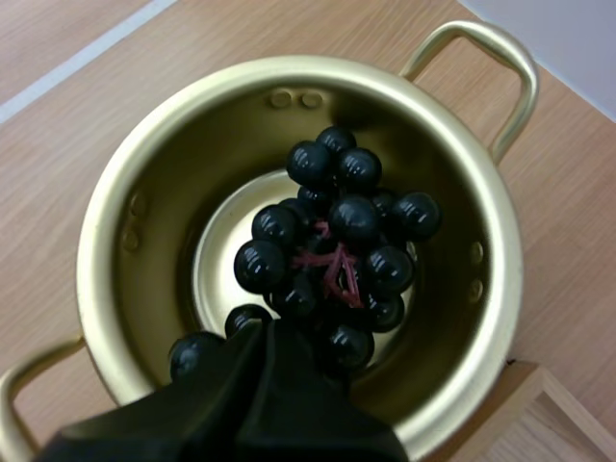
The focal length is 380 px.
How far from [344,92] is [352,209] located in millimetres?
52

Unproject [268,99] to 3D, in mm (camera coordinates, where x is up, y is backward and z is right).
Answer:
(56, -156, -18)

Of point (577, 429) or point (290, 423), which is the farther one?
point (577, 429)

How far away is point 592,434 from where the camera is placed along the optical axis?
168mm

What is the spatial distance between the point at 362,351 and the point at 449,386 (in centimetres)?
3.2

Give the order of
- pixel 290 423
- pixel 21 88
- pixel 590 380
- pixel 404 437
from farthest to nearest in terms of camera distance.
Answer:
pixel 21 88
pixel 590 380
pixel 404 437
pixel 290 423

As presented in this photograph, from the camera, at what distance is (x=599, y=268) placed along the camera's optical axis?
0.679 ft

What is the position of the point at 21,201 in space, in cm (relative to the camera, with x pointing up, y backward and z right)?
(2.0, -22.6, -17.6)

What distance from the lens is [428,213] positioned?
134 millimetres

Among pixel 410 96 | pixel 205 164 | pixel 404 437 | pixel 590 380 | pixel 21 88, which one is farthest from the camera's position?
pixel 21 88

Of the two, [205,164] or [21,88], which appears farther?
[21,88]

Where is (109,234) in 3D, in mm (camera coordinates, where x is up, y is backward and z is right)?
(0, -138, -75)

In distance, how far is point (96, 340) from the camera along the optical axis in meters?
0.127

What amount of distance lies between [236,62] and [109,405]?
0.219 meters

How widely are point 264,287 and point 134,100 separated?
187mm

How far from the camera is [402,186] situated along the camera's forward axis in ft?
0.540

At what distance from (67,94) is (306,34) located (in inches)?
6.45

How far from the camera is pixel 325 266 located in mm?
137

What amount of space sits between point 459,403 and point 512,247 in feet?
0.189

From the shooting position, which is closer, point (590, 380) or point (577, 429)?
point (577, 429)

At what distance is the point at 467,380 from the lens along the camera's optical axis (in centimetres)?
12.5

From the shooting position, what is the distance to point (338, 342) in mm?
126

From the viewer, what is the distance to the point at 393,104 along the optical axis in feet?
0.480
